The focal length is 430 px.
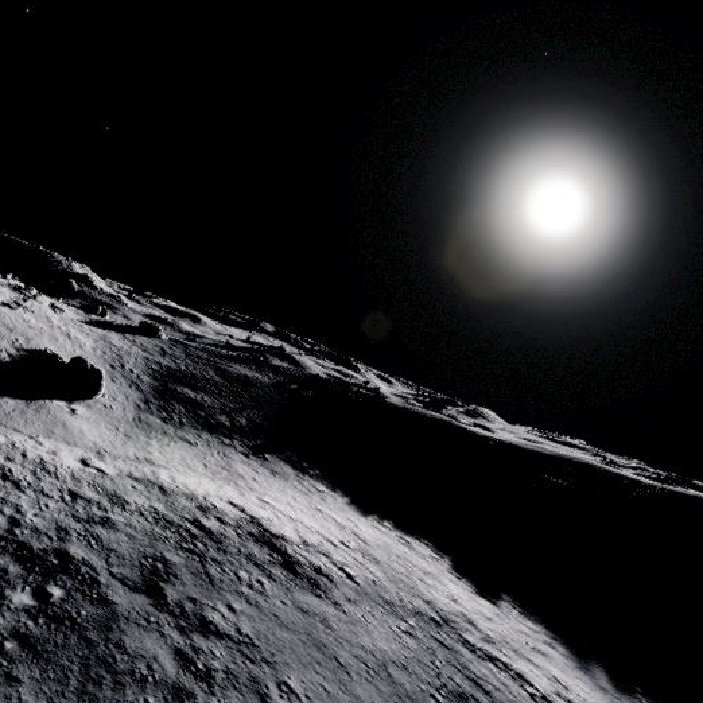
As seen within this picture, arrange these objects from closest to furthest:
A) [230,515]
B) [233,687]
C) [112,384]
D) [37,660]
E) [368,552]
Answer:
[37,660] → [233,687] → [230,515] → [368,552] → [112,384]

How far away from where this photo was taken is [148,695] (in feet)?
34.4

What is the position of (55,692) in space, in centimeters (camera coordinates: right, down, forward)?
(-702, 812, 967)

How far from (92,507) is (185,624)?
7742mm

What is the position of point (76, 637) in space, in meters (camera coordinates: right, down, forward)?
(-7.57, 7.88, 11.26)

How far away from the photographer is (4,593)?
11749 mm

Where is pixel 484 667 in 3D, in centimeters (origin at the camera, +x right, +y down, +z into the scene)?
(528, 1273, 1742)

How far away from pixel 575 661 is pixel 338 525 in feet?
44.1

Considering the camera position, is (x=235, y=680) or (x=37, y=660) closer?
(x=37, y=660)

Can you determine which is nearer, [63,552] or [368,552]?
[63,552]

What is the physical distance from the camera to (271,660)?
13.1m

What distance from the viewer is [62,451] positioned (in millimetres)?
22078

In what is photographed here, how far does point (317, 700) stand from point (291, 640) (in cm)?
224

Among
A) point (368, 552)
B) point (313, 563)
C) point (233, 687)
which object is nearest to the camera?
point (233, 687)

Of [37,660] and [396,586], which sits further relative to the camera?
[396,586]

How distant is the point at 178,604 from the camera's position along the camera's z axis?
1391 cm

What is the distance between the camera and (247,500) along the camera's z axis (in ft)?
81.6

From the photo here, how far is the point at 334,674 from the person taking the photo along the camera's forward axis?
1362 cm

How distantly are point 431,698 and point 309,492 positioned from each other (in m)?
17.6

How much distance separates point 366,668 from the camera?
47.4ft

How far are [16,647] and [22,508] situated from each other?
7.01 metres

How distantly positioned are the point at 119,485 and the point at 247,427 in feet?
63.3

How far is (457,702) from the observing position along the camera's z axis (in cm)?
1472
